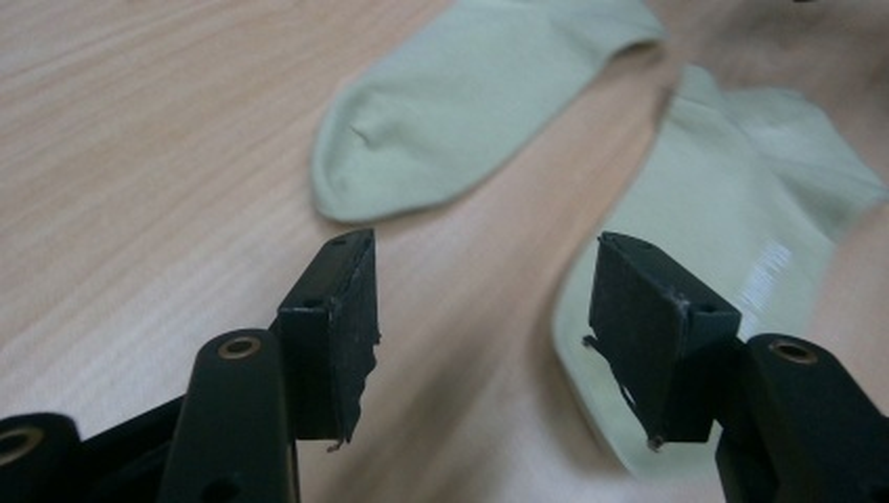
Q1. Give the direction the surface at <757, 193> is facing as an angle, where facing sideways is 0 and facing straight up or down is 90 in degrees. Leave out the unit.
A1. 68

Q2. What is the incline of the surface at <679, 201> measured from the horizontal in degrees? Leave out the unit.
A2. 1

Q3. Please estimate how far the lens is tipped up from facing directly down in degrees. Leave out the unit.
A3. 25

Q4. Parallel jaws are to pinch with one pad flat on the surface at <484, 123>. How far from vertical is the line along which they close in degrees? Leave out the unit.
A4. 0

